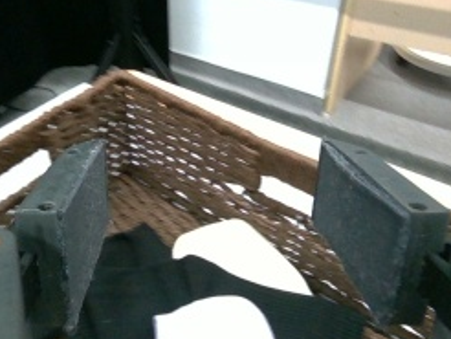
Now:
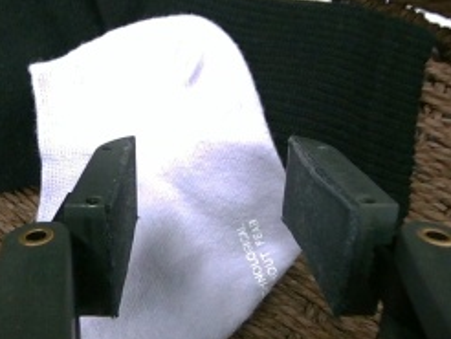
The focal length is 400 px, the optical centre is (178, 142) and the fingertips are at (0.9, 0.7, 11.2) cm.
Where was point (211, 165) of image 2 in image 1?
out of view
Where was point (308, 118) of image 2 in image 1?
out of view
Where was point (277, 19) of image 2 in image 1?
[282, 302]
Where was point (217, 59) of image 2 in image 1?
[252, 322]
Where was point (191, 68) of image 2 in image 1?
[238, 322]
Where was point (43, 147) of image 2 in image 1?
out of view
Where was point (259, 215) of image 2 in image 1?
out of view
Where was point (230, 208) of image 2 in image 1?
out of view
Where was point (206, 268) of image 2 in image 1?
out of view
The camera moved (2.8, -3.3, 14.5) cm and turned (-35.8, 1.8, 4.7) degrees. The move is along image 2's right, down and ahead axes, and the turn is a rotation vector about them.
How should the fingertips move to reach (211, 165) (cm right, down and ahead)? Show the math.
Same point in image 1: out of view, so can't triangulate
Estimated depth ~ 12.2 cm
Right of the camera = (x - centre x) * depth / focal length = (211 - 178) * 12.2 / 400 = 1.0 cm
Down from the camera = (y - centre y) * depth / focal length = (165 - 142) * 12.2 / 400 = 0.7 cm
Offset = (right, down, depth) - fingertips = (1.0, 0.7, 12.2) - (0.9, 0.7, 11.2) = (0.1, 0.0, 1.0) cm
Between the fingers? maybe
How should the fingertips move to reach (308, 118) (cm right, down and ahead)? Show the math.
Same point in image 1: out of view, so can't triangulate
Estimated depth ~ 13.2 cm
Right of the camera = (x - centre x) * depth / focal length = (308 - 178) * 13.2 / 400 = 4.3 cm
Down from the camera = (y - centre y) * depth / focal length = (118 - 142) * 13.2 / 400 = -0.8 cm
Offset = (right, down, depth) - fingertips = (4.3, -0.8, 13.2) - (0.9, 0.7, 11.2) = (3.4, -1.5, 2.0) cm
Between the fingers? no
